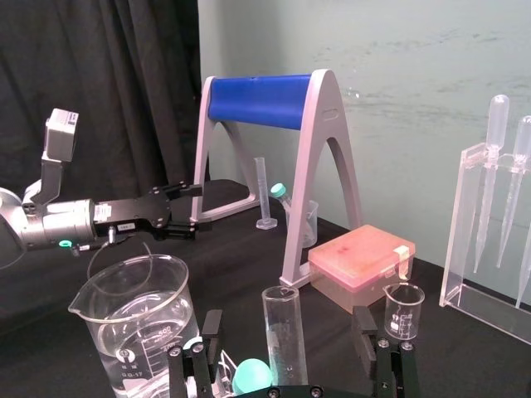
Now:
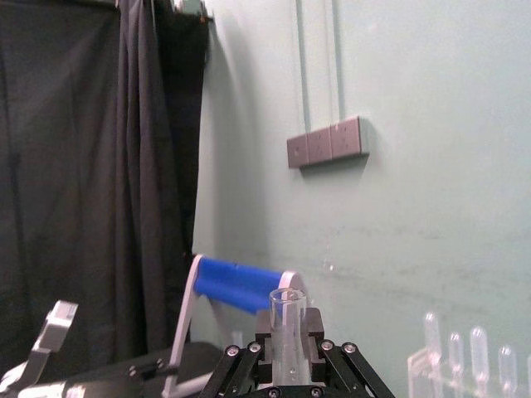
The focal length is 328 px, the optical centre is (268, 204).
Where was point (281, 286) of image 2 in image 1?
[311, 86]
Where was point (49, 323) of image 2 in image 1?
[50, 129]
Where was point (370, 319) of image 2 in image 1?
[397, 147]
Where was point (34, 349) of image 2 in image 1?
[44, 159]
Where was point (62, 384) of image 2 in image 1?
[87, 201]
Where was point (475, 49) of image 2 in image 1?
out of view
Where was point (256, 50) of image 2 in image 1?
out of view
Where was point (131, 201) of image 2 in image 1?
[124, 32]
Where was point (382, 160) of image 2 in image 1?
out of view
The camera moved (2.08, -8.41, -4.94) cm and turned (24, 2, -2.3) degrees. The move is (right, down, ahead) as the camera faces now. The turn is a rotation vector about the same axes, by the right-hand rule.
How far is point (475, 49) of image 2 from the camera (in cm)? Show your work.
In image 1: out of view, so can't triangulate
Estimated depth: about 60.8 cm
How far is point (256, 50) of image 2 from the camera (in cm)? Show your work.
In image 1: out of view, so can't triangulate
Estimated depth: about 115.2 cm
